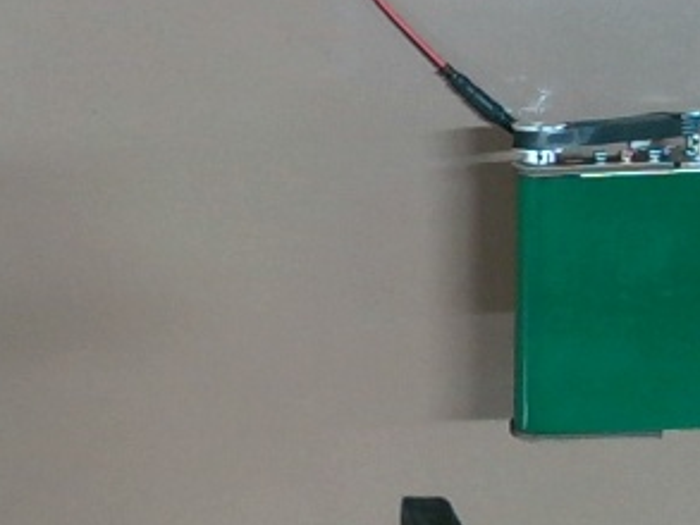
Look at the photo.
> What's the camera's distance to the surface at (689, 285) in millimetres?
545 mm
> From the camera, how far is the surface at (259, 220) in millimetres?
576 mm
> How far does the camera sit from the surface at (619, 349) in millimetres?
550 mm
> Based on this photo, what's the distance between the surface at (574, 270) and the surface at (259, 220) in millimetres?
184 mm
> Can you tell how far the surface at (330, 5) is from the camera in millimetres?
546 mm
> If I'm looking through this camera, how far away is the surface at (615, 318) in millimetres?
545 mm
